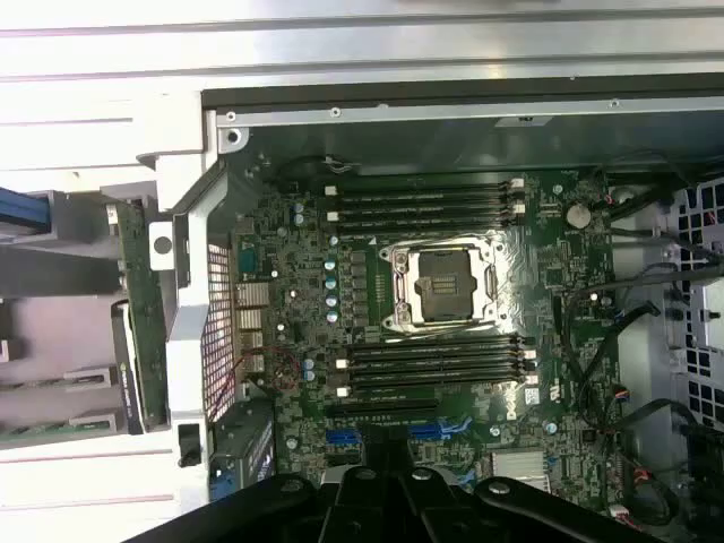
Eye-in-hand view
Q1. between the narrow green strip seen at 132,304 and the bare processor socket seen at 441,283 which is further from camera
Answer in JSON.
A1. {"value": "bare processor socket"}

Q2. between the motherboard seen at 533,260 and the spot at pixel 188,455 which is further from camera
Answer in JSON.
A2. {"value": "motherboard seen at 533,260"}

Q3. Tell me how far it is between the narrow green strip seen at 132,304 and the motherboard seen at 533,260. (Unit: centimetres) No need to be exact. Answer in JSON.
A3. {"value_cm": 30}

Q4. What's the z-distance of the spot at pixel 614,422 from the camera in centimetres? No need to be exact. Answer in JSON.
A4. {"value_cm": 36}

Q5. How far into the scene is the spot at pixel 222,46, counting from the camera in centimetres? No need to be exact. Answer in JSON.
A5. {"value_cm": 38}

